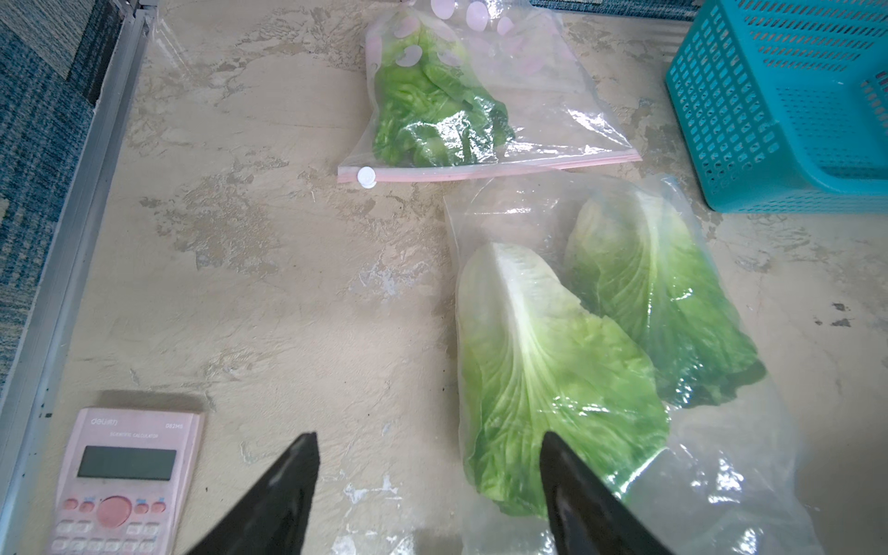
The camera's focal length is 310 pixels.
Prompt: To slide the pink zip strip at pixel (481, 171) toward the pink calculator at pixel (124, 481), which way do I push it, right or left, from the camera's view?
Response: left

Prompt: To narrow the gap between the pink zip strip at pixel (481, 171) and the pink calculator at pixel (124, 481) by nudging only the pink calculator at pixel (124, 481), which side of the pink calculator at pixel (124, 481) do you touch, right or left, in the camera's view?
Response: left

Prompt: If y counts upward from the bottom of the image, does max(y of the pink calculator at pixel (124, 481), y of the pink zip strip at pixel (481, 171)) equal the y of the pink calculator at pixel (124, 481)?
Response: no

